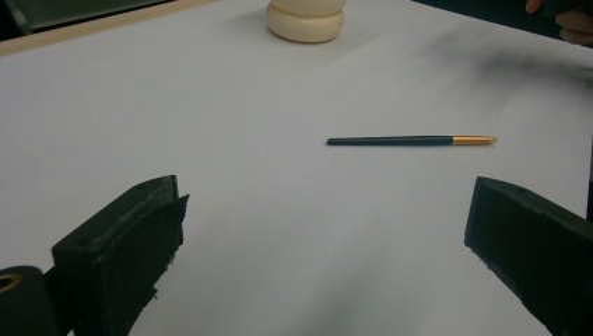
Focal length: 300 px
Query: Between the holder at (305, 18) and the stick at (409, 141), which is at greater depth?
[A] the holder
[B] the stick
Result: A
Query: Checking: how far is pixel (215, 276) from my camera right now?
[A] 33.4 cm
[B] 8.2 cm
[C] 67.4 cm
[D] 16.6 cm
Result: D
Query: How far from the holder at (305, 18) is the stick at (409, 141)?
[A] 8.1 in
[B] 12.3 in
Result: A
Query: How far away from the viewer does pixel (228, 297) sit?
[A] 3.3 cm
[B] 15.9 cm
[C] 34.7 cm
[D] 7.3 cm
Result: B
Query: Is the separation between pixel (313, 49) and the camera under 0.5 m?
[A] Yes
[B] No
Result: A
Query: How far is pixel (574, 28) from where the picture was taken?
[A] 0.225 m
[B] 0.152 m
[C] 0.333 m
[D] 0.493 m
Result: C
